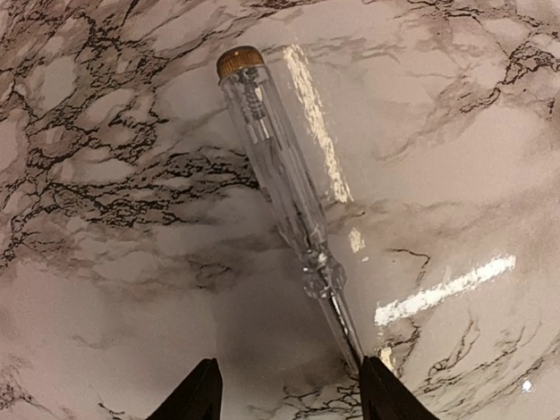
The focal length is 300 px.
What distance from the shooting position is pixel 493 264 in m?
0.09

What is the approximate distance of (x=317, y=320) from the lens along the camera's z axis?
0.316 ft

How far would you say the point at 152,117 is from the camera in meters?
0.09

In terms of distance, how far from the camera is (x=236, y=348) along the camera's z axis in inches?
3.91

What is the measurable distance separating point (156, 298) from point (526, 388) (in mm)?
176

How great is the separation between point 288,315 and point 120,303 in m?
0.06

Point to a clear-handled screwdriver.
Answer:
[275,166]

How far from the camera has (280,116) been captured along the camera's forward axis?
8.8cm

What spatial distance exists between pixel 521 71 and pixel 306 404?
0.15 meters

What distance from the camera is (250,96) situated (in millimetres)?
86

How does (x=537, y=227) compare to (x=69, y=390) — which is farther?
(x=69, y=390)

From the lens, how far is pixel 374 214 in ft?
0.30

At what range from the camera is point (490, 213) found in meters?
0.09

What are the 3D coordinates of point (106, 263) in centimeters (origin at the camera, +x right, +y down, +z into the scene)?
(-6.4, 1.9, 9.8)

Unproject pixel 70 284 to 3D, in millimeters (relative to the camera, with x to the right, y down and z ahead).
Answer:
(-86, 30, 101)

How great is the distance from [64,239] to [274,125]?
9.2 cm
